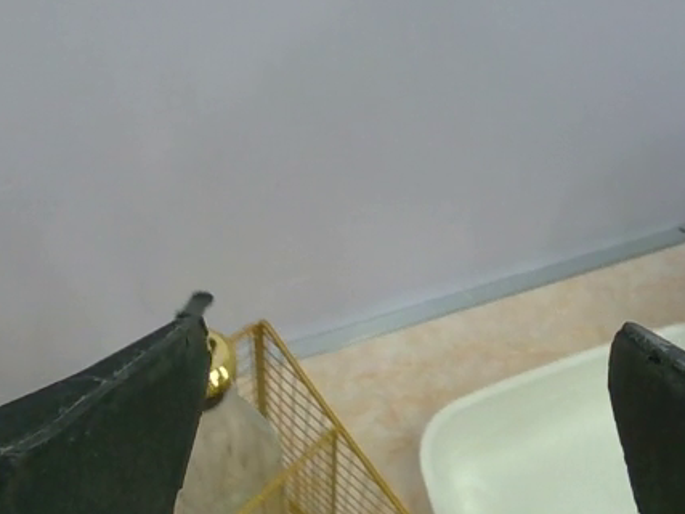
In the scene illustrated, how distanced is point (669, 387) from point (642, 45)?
0.627 metres

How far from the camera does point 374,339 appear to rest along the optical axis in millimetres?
718

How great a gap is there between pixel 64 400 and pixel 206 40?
0.421 metres

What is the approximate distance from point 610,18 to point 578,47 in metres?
0.038

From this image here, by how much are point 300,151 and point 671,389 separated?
48.8cm

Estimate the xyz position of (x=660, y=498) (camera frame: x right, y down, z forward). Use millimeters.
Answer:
(54, 41, 114)

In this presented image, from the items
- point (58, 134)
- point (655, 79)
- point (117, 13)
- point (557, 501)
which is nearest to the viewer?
point (117, 13)

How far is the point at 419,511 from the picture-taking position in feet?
1.926

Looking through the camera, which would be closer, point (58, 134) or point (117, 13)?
point (117, 13)

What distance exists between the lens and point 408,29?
537mm

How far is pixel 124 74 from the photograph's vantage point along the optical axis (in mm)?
479

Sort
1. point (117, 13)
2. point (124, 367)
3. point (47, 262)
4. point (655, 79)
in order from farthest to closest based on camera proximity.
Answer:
point (655, 79) > point (47, 262) > point (117, 13) > point (124, 367)

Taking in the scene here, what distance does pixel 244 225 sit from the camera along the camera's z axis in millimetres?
605

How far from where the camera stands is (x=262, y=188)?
1.928 feet

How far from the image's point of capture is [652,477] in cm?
11.7

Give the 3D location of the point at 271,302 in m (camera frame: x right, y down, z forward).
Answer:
(-0.067, 0.044, 0.681)

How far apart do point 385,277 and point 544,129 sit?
219 millimetres

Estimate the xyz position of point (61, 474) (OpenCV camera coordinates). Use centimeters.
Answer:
(-3.6, 2.8, 9.1)

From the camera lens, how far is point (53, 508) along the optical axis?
0.090 metres

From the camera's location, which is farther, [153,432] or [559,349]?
[559,349]

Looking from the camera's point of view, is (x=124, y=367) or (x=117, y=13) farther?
(x=117, y=13)

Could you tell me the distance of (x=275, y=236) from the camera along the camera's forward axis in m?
0.628

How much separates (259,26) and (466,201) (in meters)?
0.293
